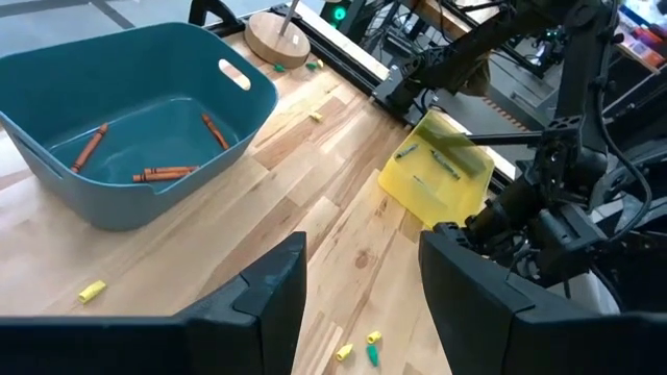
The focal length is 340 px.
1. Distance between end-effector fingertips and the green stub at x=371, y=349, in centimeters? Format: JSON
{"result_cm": 37.4}
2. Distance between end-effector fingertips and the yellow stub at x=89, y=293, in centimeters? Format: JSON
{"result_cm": 35.3}
